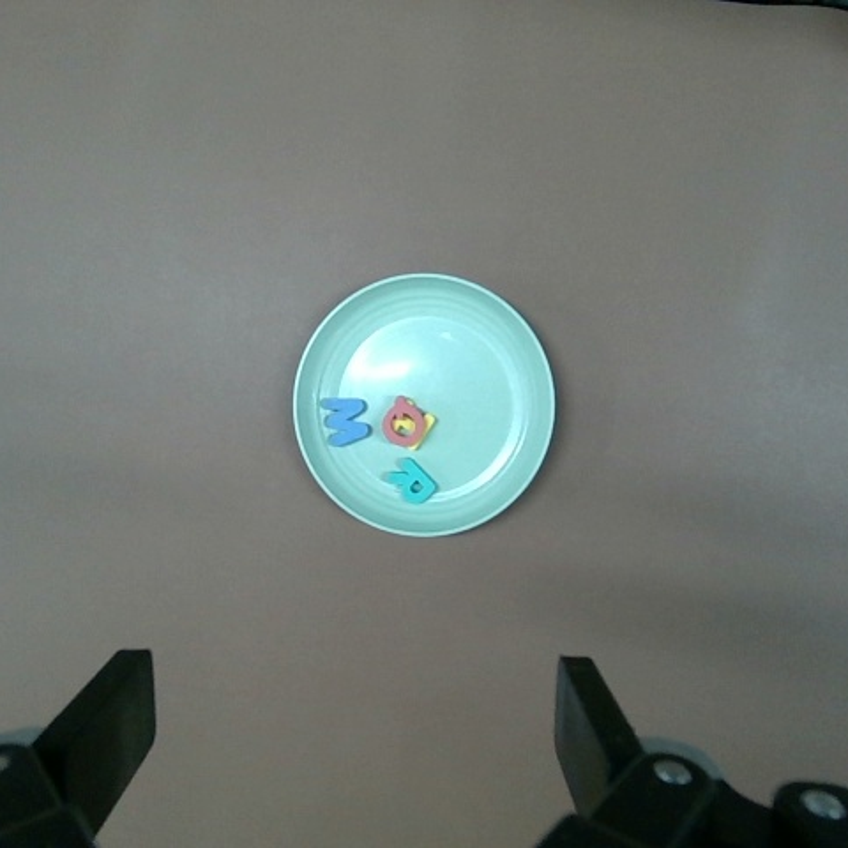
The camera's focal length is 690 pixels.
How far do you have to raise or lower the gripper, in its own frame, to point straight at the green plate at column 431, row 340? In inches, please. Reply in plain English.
4.0 inches up relative to the gripper axis.

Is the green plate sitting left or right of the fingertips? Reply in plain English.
Pretty sure it's right.

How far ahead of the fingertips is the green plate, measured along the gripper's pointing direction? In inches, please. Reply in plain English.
Estimated 15.1 inches.

